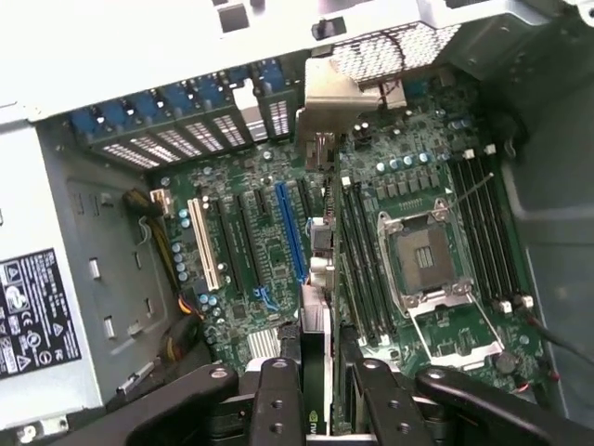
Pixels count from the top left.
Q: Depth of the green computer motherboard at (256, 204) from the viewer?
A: 34.4 cm.
